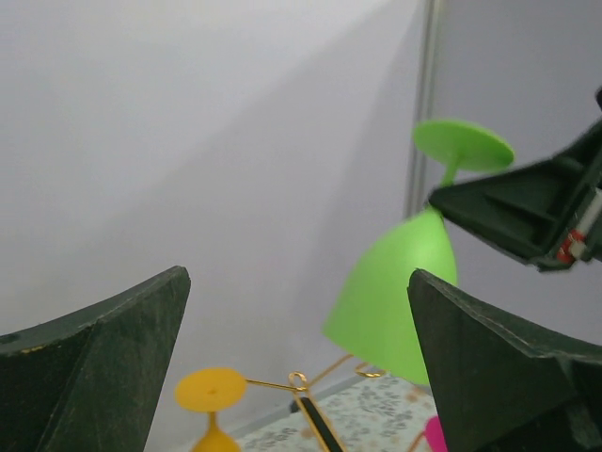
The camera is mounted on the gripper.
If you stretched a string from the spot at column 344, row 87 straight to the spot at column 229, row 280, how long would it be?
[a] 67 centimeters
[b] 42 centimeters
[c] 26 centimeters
b
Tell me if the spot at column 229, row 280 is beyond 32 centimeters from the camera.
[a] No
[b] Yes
b
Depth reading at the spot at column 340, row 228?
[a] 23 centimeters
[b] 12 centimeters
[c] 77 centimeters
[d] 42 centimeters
c
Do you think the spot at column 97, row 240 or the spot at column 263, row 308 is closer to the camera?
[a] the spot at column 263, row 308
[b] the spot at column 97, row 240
b
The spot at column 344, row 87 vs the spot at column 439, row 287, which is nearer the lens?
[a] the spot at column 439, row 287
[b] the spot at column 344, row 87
a
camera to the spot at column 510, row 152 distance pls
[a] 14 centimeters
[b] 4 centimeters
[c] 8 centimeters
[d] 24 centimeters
d
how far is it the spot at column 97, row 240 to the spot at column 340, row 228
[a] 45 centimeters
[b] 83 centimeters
a
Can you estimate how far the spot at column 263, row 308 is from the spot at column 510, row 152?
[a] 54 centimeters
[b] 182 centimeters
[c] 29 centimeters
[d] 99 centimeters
a
